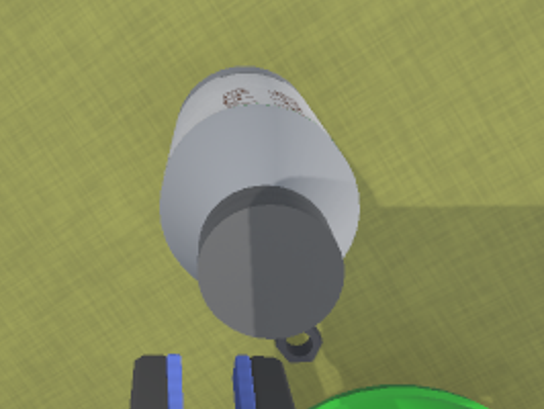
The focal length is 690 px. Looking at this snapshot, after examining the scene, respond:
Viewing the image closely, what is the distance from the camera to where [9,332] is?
0.29m

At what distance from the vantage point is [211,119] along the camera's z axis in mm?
182

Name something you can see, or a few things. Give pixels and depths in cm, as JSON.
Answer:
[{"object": "nut", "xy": [301, 350], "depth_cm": 29.4}, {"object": "bottle", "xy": [260, 215], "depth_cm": 14.4}]

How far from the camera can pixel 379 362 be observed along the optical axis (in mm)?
304

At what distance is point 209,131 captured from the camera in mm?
174
